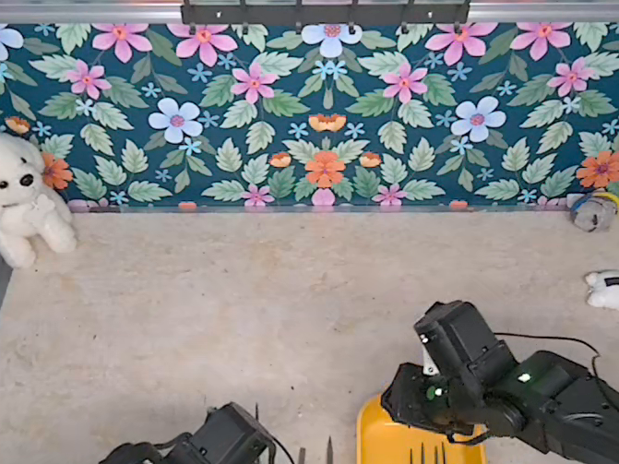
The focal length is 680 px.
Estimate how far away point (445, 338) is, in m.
0.67
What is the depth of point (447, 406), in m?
0.72
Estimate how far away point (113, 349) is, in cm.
105.1
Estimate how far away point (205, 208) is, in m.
1.27
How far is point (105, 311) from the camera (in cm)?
110.1
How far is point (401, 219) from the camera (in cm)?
122.9
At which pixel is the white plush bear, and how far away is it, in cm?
(18, 213), 108.8 cm
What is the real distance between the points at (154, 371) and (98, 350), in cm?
9.9
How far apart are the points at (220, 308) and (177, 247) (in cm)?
15.4
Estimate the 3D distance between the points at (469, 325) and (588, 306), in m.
0.53
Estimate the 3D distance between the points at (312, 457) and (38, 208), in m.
0.59
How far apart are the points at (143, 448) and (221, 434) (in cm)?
7.4
